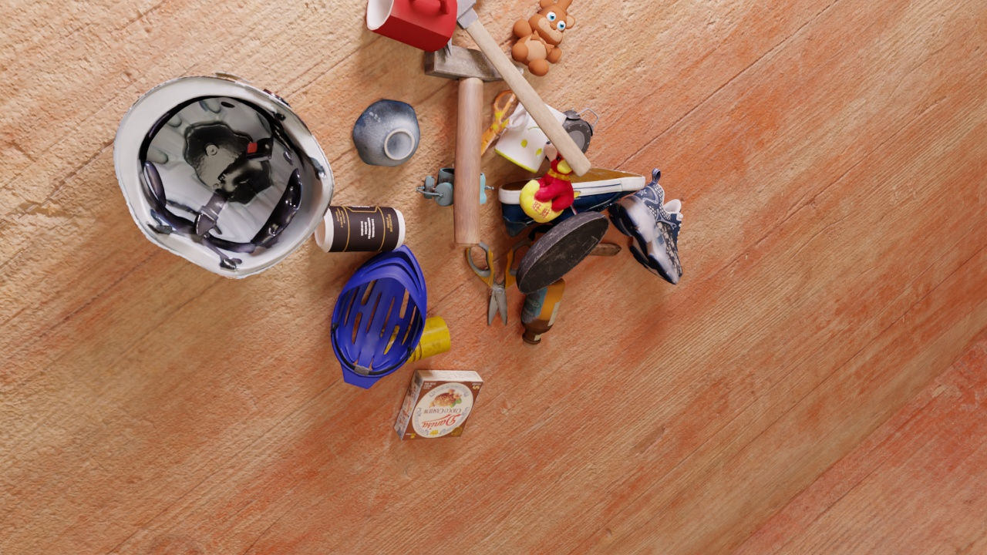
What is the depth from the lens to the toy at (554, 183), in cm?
116.9
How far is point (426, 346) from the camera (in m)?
1.240
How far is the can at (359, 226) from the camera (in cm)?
111.3
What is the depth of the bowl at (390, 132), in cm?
107.3
